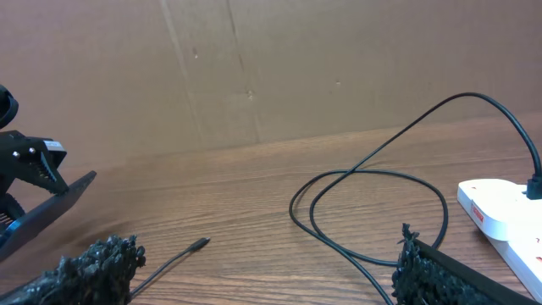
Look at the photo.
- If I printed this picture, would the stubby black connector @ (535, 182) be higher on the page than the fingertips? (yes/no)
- Yes
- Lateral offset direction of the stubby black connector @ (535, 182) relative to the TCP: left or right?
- Right
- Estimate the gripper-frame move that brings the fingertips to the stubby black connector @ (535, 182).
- Right 26.0 centimeters; down 6.7 centimeters; forward 15.9 centimeters
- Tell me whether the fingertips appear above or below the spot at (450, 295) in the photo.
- Above
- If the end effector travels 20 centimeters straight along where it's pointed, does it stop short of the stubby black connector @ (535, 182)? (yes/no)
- No
